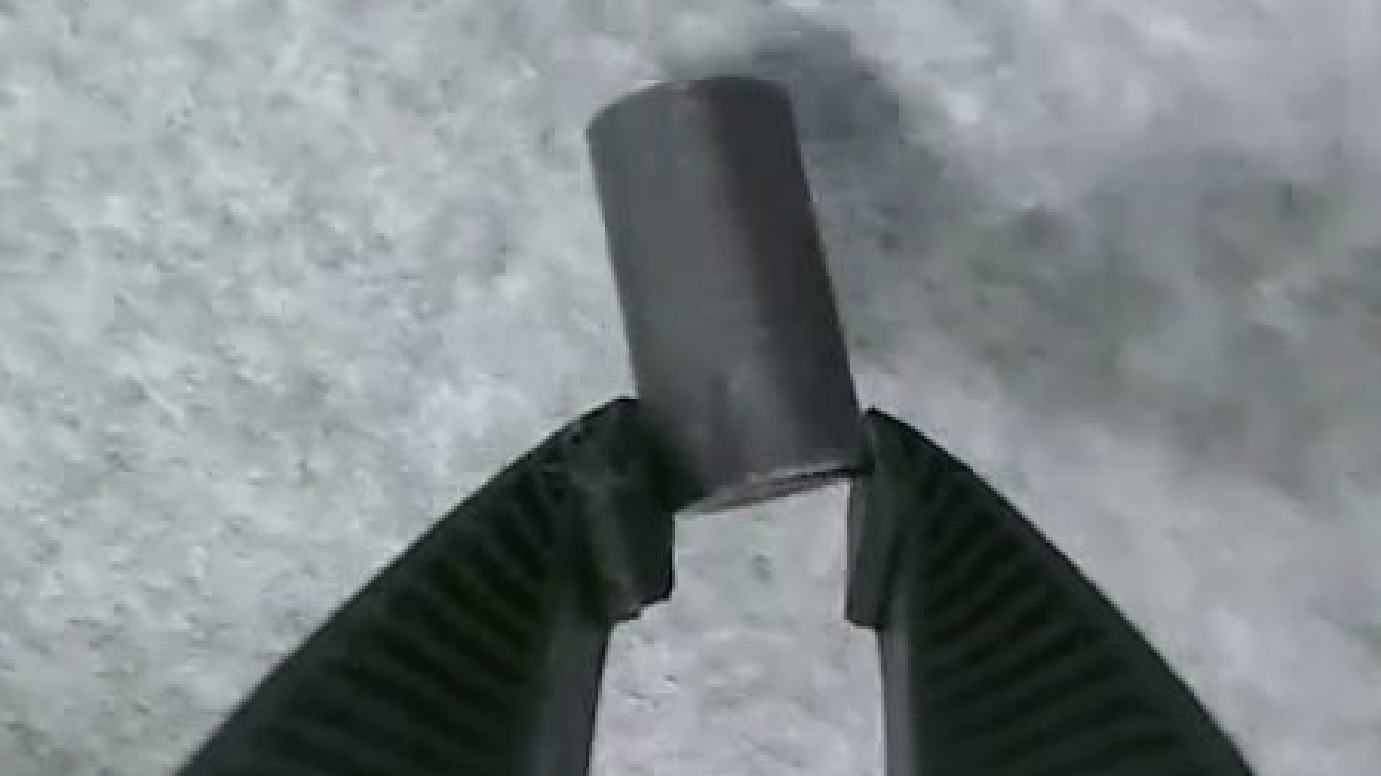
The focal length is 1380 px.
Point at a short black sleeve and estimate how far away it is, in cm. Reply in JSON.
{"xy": [719, 289], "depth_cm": 11.3}
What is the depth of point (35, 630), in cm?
17.3
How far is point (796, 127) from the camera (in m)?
0.130
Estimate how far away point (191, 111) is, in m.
0.135
